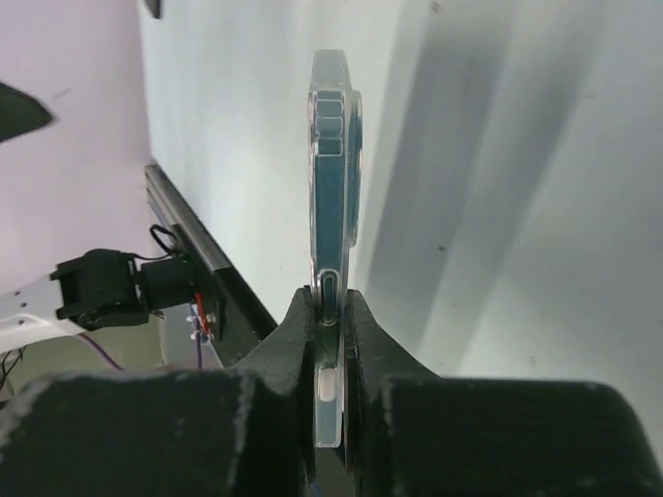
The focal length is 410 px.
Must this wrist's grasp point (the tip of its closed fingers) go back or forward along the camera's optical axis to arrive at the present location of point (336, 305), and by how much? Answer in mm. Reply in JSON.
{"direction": "back", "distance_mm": 34}

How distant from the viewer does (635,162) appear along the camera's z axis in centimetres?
11.5

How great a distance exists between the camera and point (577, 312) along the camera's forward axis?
0.136m

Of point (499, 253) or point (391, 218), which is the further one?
point (391, 218)

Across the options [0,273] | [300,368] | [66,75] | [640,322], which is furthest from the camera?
[0,273]

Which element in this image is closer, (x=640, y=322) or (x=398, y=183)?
(x=640, y=322)

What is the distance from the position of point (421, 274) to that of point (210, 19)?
0.318m

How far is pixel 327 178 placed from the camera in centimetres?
10.0

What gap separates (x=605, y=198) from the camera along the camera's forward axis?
0.123m

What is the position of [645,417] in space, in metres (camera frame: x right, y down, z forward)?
(0.096, 0.052, 0.124)

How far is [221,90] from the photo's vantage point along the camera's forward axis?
14.66 inches

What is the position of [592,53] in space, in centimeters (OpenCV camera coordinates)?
(7.6, -5.9, 11.9)

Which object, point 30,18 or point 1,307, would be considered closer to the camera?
point 1,307

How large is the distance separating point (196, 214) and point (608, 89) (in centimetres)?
50.8

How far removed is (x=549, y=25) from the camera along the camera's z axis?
5.01 inches

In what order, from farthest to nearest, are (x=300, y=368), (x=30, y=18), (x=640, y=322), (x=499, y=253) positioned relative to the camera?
(x=30, y=18)
(x=499, y=253)
(x=640, y=322)
(x=300, y=368)

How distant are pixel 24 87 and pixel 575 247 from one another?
735mm

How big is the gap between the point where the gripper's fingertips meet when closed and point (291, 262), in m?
0.165

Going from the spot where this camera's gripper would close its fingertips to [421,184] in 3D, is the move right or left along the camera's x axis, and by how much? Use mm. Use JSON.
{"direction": "right", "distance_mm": 40}

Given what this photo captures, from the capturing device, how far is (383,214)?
21.1 cm

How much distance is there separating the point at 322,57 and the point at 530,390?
11.8 centimetres

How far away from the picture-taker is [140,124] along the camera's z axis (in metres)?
0.687

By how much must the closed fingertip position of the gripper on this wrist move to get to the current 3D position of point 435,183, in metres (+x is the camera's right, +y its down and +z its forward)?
(0.045, -0.046, 0.028)

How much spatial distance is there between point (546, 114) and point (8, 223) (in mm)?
800

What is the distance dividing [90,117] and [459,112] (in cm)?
67.5

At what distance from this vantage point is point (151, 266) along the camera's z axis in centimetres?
50.2

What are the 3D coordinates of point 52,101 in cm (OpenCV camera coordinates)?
(-43.0, -22.6, 60.7)
